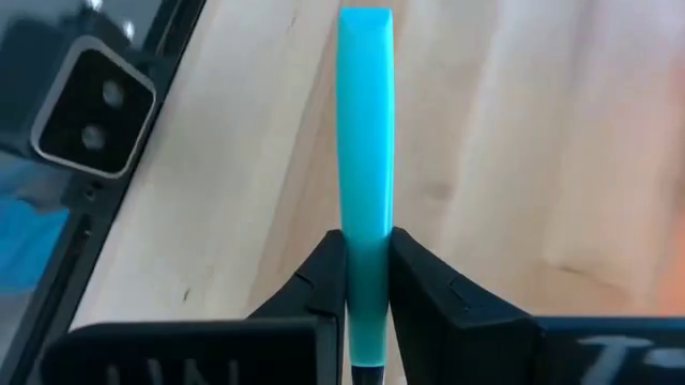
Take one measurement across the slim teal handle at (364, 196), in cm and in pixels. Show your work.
Actual span ≈ 1.3 cm
Opposite edges: (339, 196), (393, 196)
Apparent span = 393 − 339 = 54 px
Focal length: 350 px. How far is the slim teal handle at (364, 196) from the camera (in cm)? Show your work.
Depth = focal length × actual span ÷ apparent span = 350 × 1.3 ÷ 54 = 8.4 cm
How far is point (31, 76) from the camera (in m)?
0.106
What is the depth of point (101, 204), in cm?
15.3
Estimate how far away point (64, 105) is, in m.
0.117
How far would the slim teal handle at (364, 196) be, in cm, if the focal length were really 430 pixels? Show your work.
Depth = focal length × actual span ÷ apparent span = 430 × 1.3 ÷ 54 = 10.4 cm
